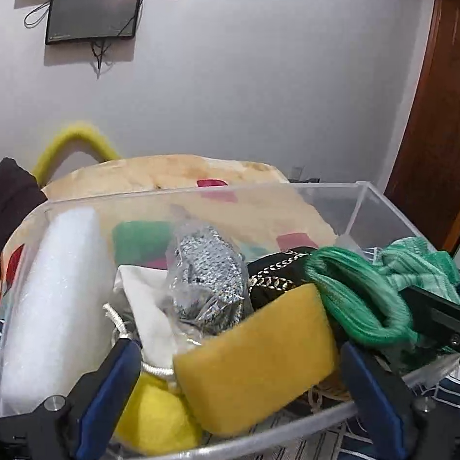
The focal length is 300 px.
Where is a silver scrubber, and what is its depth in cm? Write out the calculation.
Pixel: (207, 270)
Edges: (169, 283), (247, 273)
Span in pixels = sqrt((247 - 169)**2 + (283 - 273)**2) = 79 px
True span ~ 3.9 cm
Distance = focal length * true span / span in pixels = 300 * 3.9 / 79 = 14.8 cm
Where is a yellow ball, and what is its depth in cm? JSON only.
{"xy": [153, 417], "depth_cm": 11.5}
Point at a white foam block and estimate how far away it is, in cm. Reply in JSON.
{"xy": [55, 299], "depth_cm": 10.6}
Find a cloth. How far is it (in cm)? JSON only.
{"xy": [363, 290], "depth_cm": 12.1}
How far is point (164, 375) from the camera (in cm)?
11.6
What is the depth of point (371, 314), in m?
0.115
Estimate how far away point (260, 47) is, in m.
1.231
